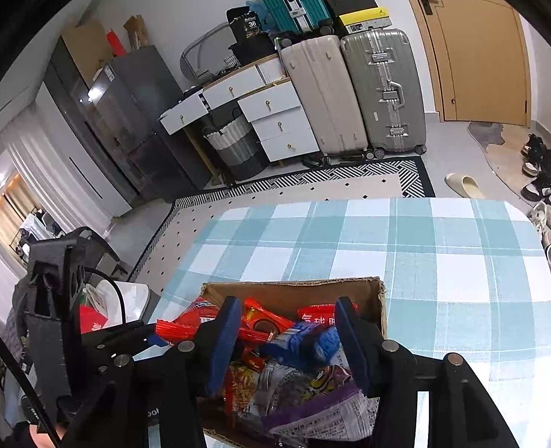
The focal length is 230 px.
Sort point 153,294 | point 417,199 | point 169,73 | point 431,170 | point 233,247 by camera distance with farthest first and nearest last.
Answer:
point 169,73 → point 431,170 → point 153,294 → point 233,247 → point 417,199

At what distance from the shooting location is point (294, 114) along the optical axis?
54.75 inches

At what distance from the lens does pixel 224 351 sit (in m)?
0.084

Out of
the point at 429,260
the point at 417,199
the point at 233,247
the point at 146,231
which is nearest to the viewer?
the point at 429,260

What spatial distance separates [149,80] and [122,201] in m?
1.869

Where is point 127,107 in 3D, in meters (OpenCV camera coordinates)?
(-1.329, -1.077, 1.550)

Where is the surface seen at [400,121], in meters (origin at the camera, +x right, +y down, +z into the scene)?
(0.752, -0.654, 1.163)

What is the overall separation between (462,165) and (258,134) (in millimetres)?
1413

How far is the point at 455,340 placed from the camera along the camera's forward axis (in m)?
0.190

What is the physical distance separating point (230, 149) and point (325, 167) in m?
0.746

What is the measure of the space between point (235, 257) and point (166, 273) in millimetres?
1278

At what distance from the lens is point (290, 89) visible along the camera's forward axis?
4.127 ft

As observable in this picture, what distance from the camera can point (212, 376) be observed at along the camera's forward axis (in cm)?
6.5

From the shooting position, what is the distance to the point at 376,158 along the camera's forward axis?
139.9cm

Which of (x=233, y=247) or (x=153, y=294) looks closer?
(x=233, y=247)

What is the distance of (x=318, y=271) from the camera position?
360mm

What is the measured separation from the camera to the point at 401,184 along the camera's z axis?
45.50 inches

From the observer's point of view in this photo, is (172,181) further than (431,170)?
Yes

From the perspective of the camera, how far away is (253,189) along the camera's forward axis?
5.649ft

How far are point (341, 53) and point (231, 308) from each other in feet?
4.696

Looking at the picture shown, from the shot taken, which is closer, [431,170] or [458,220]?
[458,220]

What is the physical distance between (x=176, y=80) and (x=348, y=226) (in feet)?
7.473

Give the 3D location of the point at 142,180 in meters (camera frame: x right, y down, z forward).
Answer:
(-1.556, -0.543, 2.331)
